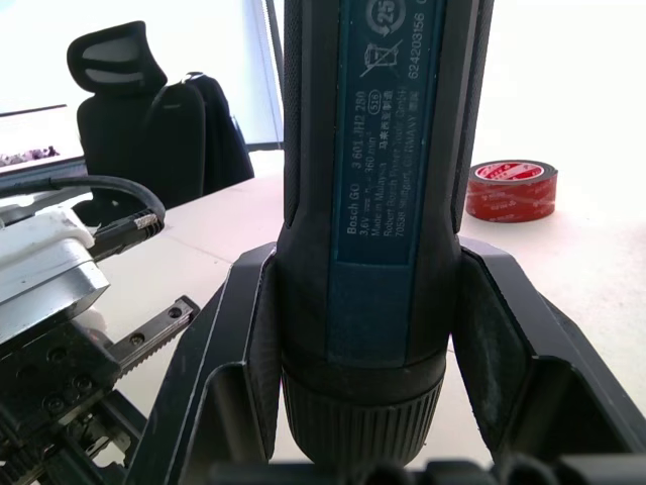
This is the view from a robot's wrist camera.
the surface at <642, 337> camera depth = 25.9 cm
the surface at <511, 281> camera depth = 6.8 cm
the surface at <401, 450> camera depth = 8.6 cm
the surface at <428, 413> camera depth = 8.6 cm
